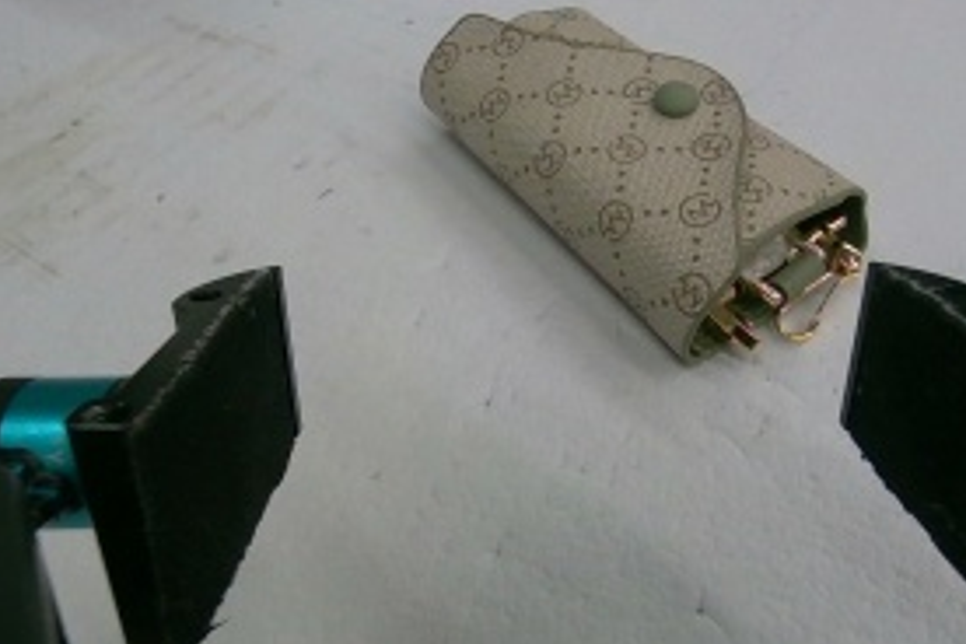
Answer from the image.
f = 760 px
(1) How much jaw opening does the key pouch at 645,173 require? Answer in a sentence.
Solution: The span of the key pouch at 645,173 from edge to edge is 5.3 cm.
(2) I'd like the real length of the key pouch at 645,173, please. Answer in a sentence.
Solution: In the real world, the longest dimension of the key pouch at 645,173 is about 11.8 cm.
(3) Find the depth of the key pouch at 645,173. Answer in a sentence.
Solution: From the viewpoint of this photo, the key pouch at 645,173 is 16.3 cm away.
